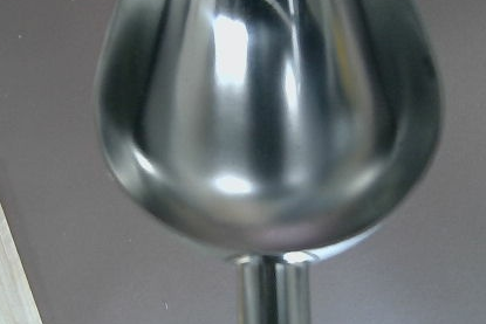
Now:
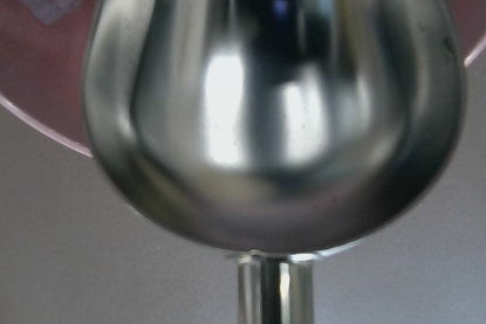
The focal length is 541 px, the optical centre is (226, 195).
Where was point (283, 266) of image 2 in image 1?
moved
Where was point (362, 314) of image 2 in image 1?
hidden
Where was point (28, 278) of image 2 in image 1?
[48, 163]
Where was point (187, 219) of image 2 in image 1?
moved
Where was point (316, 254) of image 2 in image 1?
on the gripper
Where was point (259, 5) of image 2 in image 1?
moved
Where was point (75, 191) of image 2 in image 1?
[88, 52]
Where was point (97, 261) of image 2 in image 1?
hidden
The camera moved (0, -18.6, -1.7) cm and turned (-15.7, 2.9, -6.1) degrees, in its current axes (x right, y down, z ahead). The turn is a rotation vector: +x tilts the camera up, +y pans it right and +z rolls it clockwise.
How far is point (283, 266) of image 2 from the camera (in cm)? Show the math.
Match in image 1: it moved, so can't triangulate
Depth by eye ~ 10.0 cm
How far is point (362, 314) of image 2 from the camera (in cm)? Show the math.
Match in image 1: hidden, so can't triangulate
Depth by eye ~ 40.0 cm
